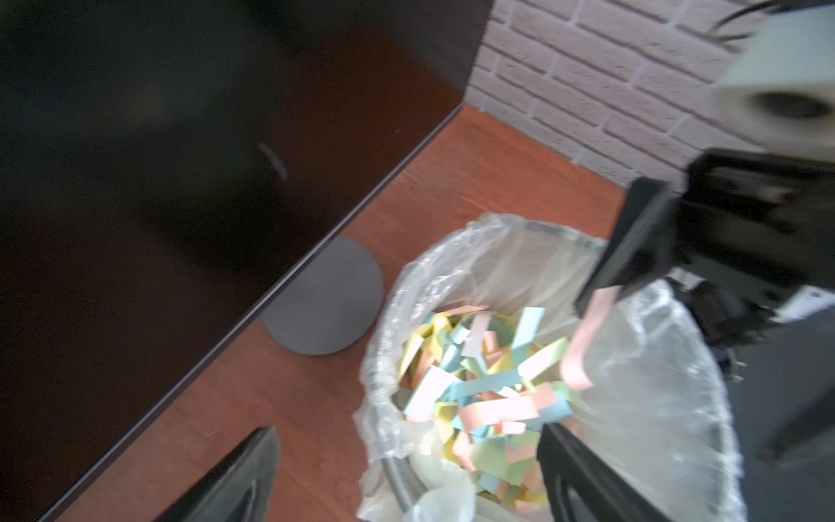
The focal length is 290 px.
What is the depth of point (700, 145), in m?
0.501
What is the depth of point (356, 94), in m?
0.226
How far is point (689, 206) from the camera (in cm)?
17.4
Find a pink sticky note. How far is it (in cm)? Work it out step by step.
Position in the image: (482, 414)
Opposite edges: (460, 419), (534, 404)
Apparent size = √((534 - 460)² + (419 - 404)²) = 76 px
Real size ≈ 6.8 cm
Depth = focal length · real size / apparent size = 290 · 6.8 / 76 = 25.9 cm
